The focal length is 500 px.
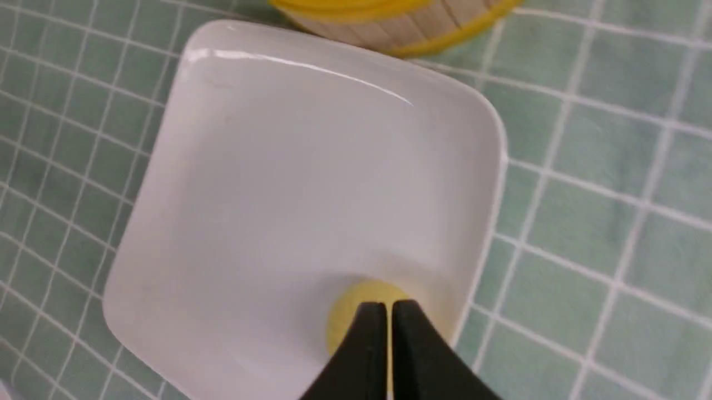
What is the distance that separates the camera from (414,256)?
0.953 ft

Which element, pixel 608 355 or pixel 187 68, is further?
pixel 187 68

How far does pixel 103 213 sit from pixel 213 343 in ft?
0.510

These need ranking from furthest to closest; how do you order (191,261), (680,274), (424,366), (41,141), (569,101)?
(41,141)
(191,261)
(569,101)
(680,274)
(424,366)

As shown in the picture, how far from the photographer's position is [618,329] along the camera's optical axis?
25.1 cm

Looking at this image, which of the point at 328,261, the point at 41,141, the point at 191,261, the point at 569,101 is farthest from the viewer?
the point at 41,141

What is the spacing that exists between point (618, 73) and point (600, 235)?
8.5cm

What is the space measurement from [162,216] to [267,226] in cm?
8.8

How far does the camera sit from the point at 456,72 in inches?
11.75

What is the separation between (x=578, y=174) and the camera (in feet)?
0.872

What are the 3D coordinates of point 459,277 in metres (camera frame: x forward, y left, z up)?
(0.273, -0.050, -0.037)

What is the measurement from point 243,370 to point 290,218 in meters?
0.104

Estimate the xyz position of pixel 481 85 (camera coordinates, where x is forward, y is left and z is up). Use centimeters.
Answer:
(29.2, -6.6, 7.2)

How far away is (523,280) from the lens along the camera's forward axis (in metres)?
0.272

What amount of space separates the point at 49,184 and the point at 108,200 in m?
0.077

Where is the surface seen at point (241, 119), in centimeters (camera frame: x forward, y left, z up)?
(35.0, 8.7, 6.3)

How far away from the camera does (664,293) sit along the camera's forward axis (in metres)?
0.245

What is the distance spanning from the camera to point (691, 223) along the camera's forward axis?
0.797ft

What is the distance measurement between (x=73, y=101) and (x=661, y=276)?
1.505ft

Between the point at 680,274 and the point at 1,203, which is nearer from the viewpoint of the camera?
the point at 680,274

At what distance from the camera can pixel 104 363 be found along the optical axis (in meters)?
0.392

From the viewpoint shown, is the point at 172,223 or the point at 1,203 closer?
the point at 172,223

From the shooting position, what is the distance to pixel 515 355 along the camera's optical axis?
270 mm
